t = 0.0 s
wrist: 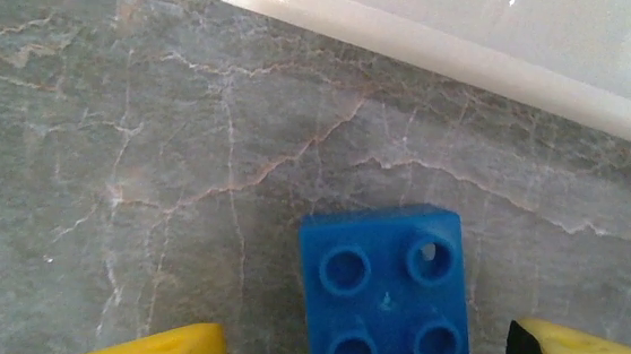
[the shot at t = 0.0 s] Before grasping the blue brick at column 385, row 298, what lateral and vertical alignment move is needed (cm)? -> Right by 0.4 cm, up by 1.5 cm.
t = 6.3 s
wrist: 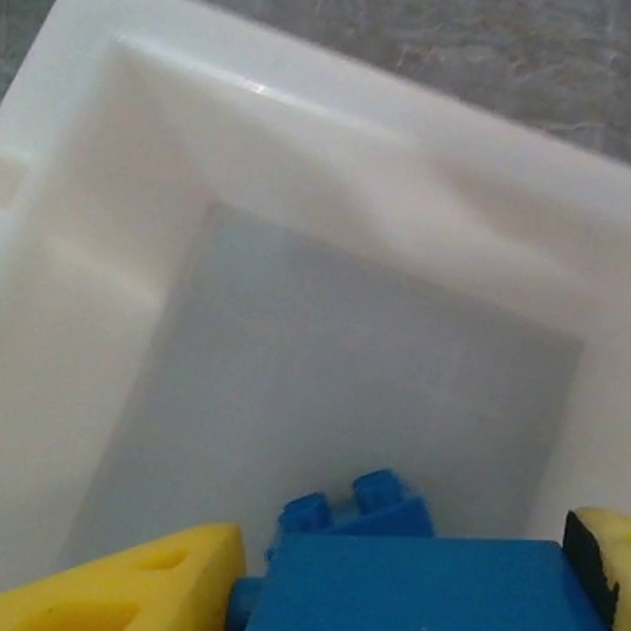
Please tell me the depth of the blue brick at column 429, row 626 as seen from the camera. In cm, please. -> ~7.0 cm.
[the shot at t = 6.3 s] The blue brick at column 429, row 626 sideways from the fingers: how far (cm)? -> Right by 0.2 cm.
